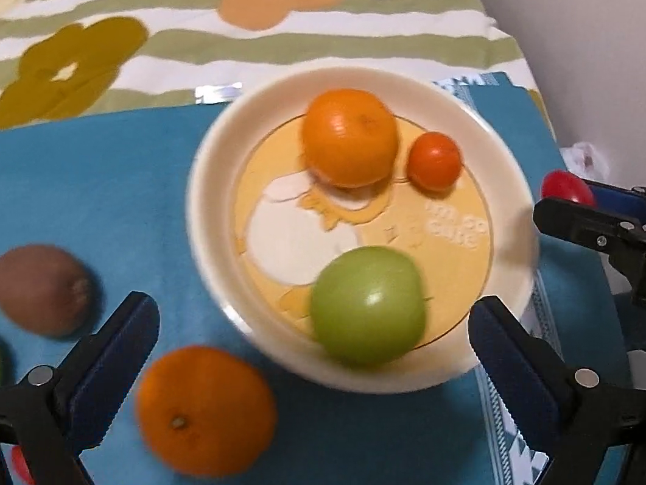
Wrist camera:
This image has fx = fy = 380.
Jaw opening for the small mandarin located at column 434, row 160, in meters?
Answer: ~0.035m
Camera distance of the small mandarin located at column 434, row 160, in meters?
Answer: ~0.213m
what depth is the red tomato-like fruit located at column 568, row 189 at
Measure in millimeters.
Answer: ~155mm
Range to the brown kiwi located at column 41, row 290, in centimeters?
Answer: ~14.2cm
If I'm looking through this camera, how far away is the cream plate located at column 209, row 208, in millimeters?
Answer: ~184mm
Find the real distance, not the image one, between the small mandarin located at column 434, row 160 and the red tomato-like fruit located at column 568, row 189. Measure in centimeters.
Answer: ~8.2cm
